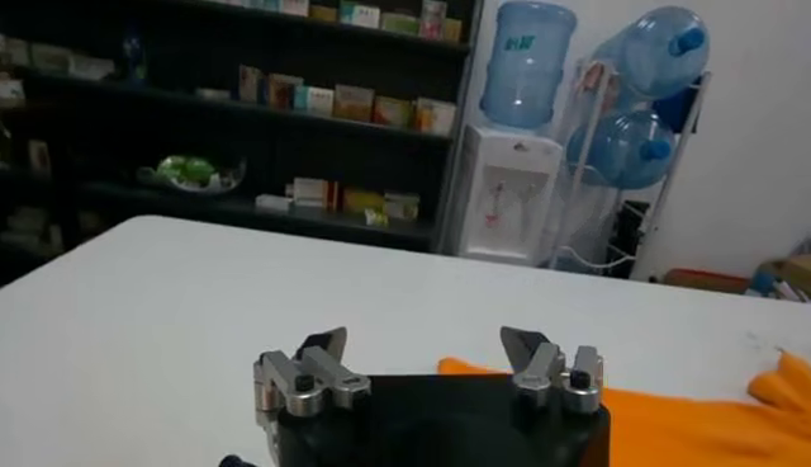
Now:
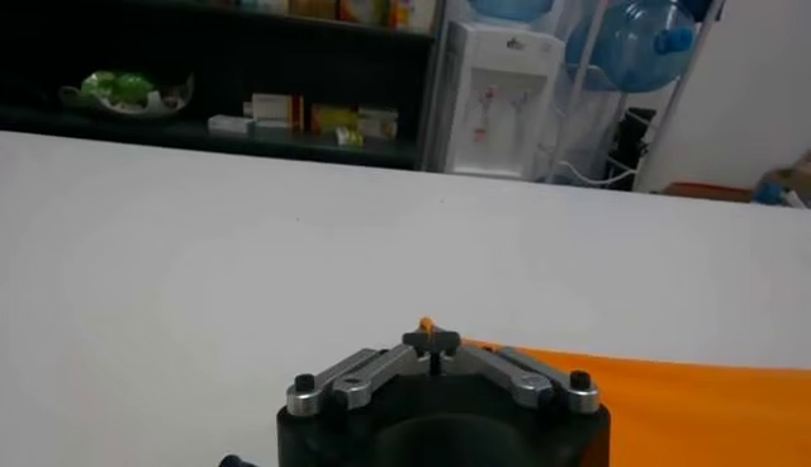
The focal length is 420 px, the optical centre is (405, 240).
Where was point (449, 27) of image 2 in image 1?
[465, 131]
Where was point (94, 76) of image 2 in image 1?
[168, 160]
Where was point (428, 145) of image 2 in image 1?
[445, 228]
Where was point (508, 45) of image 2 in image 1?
[515, 148]
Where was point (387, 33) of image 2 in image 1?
[413, 134]
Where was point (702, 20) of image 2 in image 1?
[680, 132]
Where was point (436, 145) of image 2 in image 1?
[452, 228]
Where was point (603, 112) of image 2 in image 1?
[603, 203]
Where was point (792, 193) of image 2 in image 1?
[783, 284]
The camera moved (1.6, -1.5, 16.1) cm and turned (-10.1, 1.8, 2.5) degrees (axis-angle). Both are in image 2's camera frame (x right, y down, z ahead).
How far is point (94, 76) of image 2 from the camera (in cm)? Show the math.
Same point in image 1: (168, 160)
Lens distortion: small
Without the rotation = (168, 160) rotated by (10.1, -1.8, -2.5) degrees = (133, 89)
Parallax in x = 133 - 94 = 39 px
Pixels from centre = 133 - 405 = -272 px
Depth = (focal length * move right - pixels from centre * move ahead) / parallax = (420 * 1.6 - (-272) * 16.1) / 39 = (672 - (-4379.2)) / 39 = 5051.2 / 39 = 129.5 cm
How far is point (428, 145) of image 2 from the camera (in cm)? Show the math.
Same point in image 1: (445, 228)
Lens distortion: small
Without the rotation = (445, 228) rotated by (10.1, -1.8, -2.5) degrees = (430, 151)
Parallax in y = 151 - 145 = 6 px, too small to triangulate
Depth by eye: about 153.9 cm
